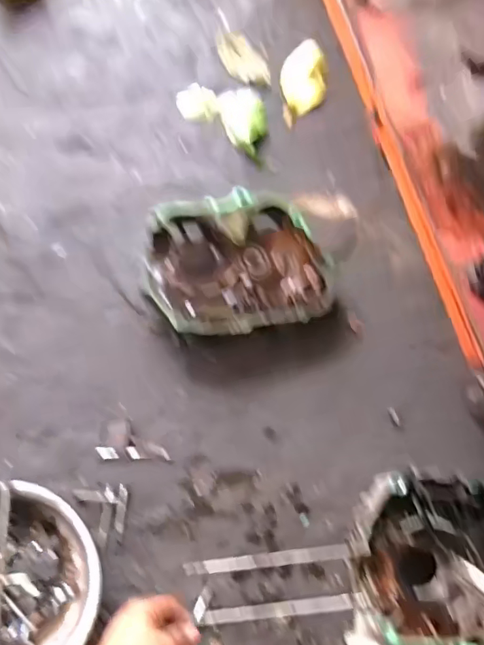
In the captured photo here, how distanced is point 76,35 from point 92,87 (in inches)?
4.13

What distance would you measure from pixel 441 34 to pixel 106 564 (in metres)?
0.719

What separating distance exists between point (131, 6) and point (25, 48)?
0.188 m

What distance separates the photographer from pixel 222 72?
2.620 feet

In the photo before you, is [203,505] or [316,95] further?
[316,95]

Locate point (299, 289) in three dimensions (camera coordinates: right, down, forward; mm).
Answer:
(70, -39, 633)

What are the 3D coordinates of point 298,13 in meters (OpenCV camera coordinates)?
(0.088, -0.503, 0.850)

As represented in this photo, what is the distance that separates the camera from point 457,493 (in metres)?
0.534

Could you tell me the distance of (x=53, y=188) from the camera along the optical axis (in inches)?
27.76

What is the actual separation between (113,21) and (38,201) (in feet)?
1.124

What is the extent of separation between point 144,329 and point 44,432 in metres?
0.182

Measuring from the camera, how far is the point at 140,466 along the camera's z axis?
0.581m

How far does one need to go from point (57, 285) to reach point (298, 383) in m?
0.350

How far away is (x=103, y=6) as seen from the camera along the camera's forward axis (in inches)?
32.37

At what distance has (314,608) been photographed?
500mm

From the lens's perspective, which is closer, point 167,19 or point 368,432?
point 368,432

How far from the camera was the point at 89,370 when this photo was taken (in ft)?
2.030

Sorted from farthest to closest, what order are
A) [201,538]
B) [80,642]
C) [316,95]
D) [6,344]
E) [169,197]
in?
1. [316,95]
2. [169,197]
3. [6,344]
4. [201,538]
5. [80,642]

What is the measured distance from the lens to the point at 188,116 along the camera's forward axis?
0.768 meters

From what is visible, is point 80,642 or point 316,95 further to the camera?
point 316,95

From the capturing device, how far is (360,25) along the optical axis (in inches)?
24.14

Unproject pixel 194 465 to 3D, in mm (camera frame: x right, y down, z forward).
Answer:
(-59, 177, 587)

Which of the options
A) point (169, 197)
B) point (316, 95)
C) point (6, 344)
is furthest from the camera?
point (316, 95)
